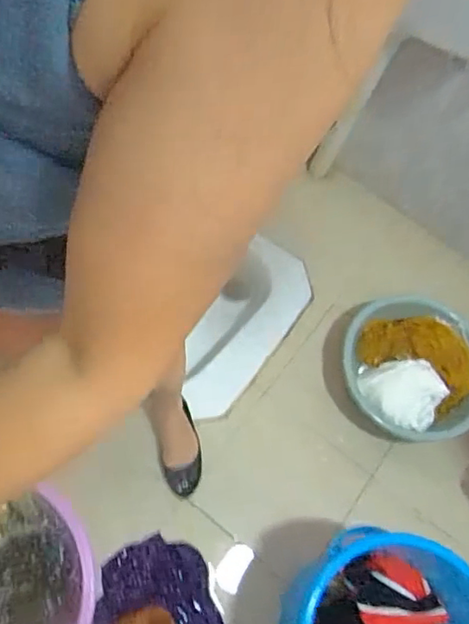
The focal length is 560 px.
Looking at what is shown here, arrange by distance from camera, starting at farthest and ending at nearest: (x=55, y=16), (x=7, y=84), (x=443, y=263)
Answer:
(x=443, y=263), (x=7, y=84), (x=55, y=16)

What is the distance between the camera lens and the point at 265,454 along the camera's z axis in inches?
47.66

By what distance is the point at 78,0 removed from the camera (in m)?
0.163

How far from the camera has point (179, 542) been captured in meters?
1.084

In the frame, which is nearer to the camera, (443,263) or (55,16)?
(55,16)

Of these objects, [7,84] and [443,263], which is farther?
[443,263]

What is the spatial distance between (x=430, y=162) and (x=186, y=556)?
37.95 inches

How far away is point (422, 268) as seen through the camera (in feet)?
4.220

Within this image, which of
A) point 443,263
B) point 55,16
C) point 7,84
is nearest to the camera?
point 55,16

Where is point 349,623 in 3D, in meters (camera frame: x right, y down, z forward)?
(0.194, 0.538, 0.958)

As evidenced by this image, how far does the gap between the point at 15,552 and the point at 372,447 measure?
757mm

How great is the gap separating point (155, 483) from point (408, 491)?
1.703ft

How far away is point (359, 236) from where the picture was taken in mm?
1299

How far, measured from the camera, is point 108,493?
1.115 metres

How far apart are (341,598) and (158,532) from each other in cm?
36.1

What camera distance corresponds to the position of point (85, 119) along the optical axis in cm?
20.9

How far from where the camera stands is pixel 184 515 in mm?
1109

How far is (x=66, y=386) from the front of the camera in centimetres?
28.0

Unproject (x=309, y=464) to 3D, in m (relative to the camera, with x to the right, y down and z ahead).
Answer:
(0.157, 0.333, 1.210)

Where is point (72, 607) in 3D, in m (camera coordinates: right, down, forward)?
(-0.266, 0.486, 0.879)

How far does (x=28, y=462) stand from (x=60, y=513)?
734mm

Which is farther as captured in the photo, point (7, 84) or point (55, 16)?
point (7, 84)

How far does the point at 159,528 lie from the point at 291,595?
279 millimetres
